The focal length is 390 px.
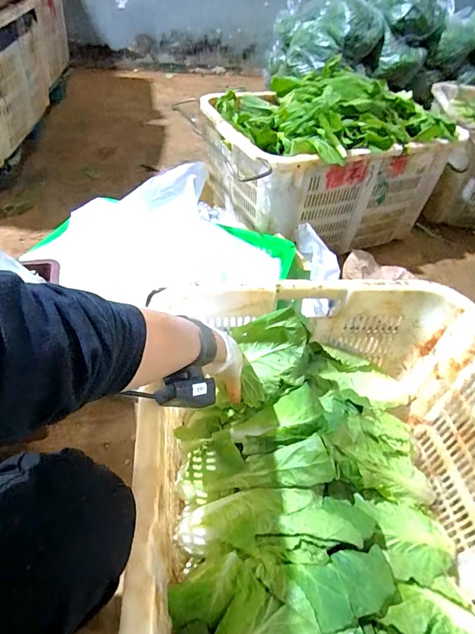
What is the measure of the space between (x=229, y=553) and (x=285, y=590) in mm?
77

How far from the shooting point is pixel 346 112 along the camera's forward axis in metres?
1.031

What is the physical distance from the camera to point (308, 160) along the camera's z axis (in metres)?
0.923

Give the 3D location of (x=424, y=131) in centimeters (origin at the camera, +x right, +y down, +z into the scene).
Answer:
(49.8, -49.2, 104.3)

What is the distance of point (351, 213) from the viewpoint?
1.129m

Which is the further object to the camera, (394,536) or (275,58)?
(275,58)

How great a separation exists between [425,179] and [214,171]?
64.3cm

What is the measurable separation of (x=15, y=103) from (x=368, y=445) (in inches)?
54.19

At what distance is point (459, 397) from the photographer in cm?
58.3

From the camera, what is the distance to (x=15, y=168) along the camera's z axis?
1.229 metres

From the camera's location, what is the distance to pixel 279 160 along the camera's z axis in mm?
904

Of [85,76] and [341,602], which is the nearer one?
[341,602]

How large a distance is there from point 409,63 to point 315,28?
513 mm

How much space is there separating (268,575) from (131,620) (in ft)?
0.699

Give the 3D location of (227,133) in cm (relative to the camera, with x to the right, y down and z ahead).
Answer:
(-2.7, -47.2, 101.1)

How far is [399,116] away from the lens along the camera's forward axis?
1109 mm

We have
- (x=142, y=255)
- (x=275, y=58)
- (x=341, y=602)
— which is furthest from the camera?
(x=275, y=58)

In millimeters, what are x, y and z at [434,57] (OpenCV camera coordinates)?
(1022, -1345, 2030)

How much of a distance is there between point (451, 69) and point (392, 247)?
142.2 centimetres

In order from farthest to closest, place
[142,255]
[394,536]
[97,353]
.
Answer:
[142,255]
[394,536]
[97,353]

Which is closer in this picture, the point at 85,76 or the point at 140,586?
the point at 140,586

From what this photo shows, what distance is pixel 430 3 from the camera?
6.313 feet

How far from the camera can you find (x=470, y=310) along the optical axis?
22.62 inches
